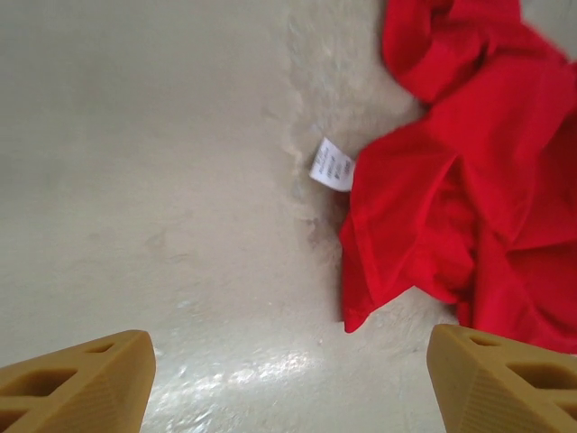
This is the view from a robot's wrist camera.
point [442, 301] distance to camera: 28.0 centimeters
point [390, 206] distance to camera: 20.3 centimeters
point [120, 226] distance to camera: 16.5 centimeters
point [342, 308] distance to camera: 23.1 centimeters
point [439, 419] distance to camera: 28.6 centimeters
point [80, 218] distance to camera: 15.7 centimeters
